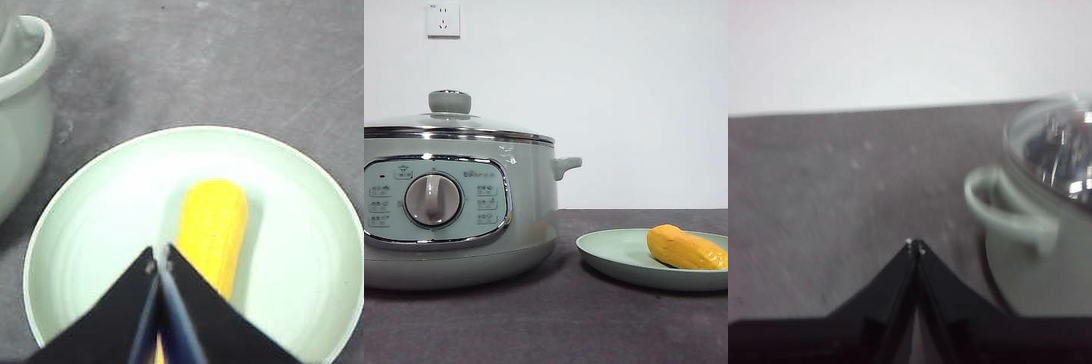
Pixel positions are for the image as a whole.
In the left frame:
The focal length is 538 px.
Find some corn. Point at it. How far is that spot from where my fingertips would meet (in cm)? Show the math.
Where the fingertips would meet: pixel (160, 259), depth ≈ 13.4 cm
Corn: pixel (211, 235), depth ≈ 30.5 cm
Ahead = object depth − fingertip depth = 30.5 − 13.4 = 17.1 cm
Right of the fingertips ≈ 2.9 cm
Down from the fingertips ≈ 1.9 cm
Distance = √(ahead² + right² + down²) = √(17.1² + 2.9² + 1.9²) = 17.4 cm
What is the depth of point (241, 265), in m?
0.33
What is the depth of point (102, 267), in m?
0.34
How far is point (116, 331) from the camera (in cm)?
8.8
